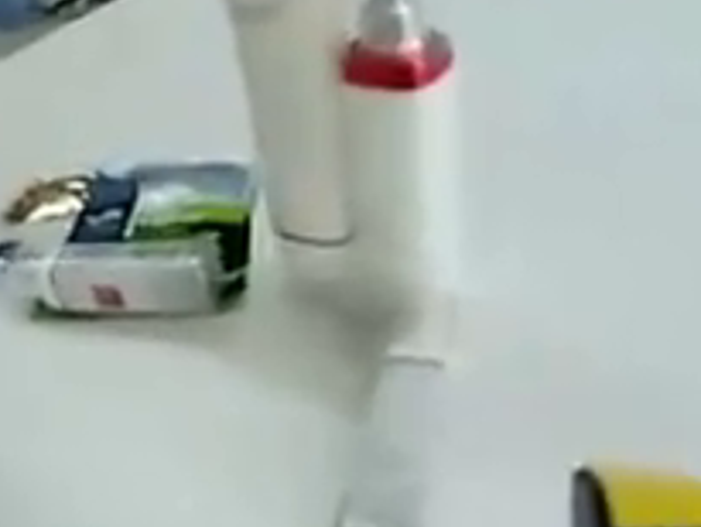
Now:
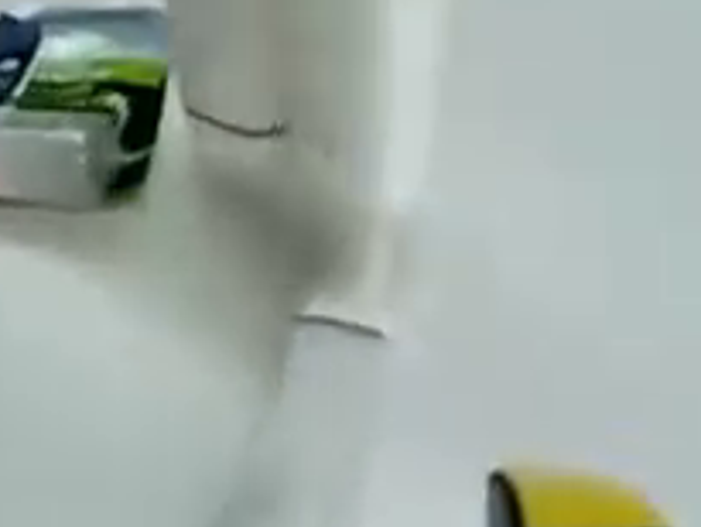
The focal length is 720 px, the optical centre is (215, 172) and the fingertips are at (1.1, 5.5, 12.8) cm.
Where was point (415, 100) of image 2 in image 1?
[448, 205]
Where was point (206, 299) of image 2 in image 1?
[302, 374]
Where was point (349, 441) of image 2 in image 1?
[426, 475]
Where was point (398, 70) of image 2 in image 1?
[434, 183]
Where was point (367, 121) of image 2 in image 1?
[417, 228]
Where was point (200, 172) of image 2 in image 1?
[290, 279]
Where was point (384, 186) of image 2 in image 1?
[437, 276]
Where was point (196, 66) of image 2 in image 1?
[282, 198]
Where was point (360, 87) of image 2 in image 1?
[410, 202]
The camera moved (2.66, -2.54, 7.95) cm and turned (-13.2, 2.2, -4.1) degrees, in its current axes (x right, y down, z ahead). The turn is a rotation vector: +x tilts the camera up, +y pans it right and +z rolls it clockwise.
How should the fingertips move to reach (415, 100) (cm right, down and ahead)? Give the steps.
Same point in image 1: (448, 205)
Lens distortion: too large to triangulate
Estimated depth ≈ 19.7 cm
Right of the camera = (x − centre x) × depth ÷ focal length = (415 − 215) × 19.7 ÷ 720 = 5.5 cm
Down from the camera = (y − centre y) × depth ÷ focal length = (100 − 172) × 19.7 ÷ 720 = -2.0 cm
Offset = (right, down, depth) − fingertips = (5.5, -2.0, 19.7) − (1.1, 5.5, 12.8) = (4.4, -7.5, 6.9) cm
Between the fingers? no
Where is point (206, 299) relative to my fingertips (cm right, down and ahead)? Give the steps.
Same point in image 1: (302, 374)
Lens distortion: small
Without the rotation = (302, 374) rotated by (13.2, -2.2, 4.1) degrees = (263, 207)
Parallax in y = 207 − 299 = -92 px
Pixels from centre = 207 − 172 = 35 px
Depth = (focal length × move down − pixels from centre × move ahead) ÷ parallax = (720 × (-2.54) − 35 × 7.95) ÷ (-92) = (-1828.8 − 278.25) ÷ (-92) = -2107.05 ÷ (-92) = 22.9 cm
Right of the camera = (x − centre x) × depth ÷ focal length = (206 − 215) × 22.9 ÷ 720 = -0.3 cm
Down from the camera = (y − centre y) × depth ÷ focal length = (299 − 172) × 22.9 ÷ 720 = 4.0 cm
Offset = (right, down, depth) − fingertips = (-0.3, 4.0, 22.9) − (1.1, 5.5, 12.8) = (-1.4, -1.5, 10.1) cm
Between the fingers? no
